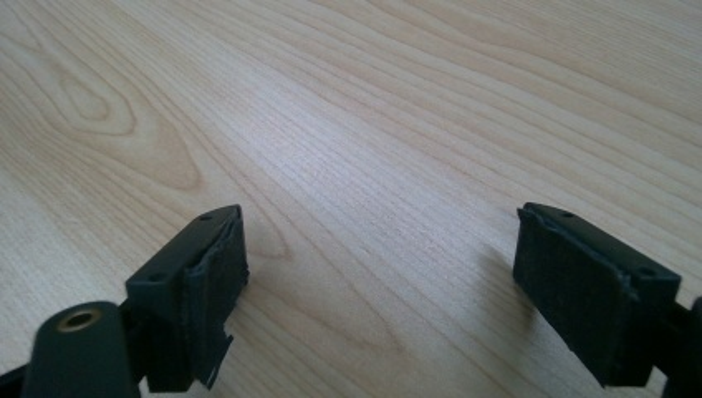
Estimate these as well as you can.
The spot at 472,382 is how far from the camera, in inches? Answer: Around 4 inches.
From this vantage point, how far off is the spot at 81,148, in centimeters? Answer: It's roughly 13 centimeters from the lens.
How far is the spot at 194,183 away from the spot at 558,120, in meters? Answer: Around 0.13 meters.
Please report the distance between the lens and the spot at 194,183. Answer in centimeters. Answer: Somewhere near 12 centimeters.
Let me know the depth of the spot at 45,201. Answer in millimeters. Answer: That's 116 millimeters.
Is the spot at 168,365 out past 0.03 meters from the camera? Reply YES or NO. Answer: YES
